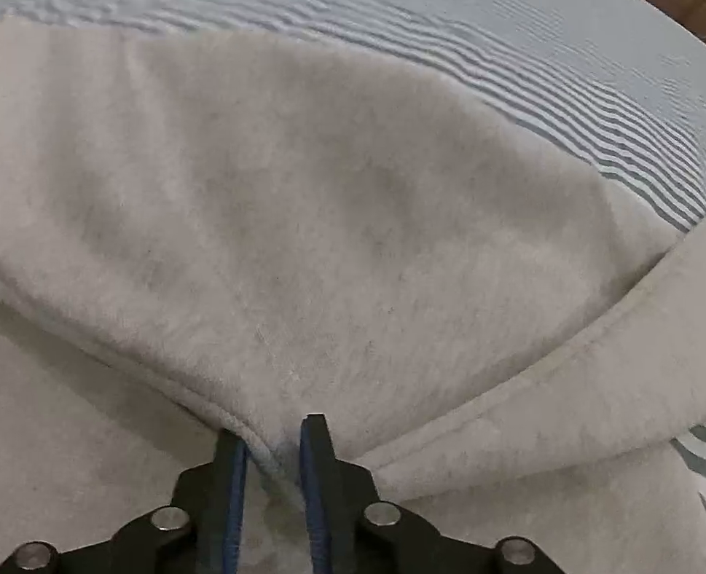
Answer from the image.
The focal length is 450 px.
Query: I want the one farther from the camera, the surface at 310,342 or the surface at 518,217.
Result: The surface at 518,217.
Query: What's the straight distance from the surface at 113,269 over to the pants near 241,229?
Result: 53 mm.
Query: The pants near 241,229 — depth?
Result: 173 mm.
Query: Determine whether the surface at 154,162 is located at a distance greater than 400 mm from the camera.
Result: No.
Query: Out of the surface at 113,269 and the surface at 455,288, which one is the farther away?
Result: The surface at 455,288.
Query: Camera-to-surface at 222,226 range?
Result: 170 mm.
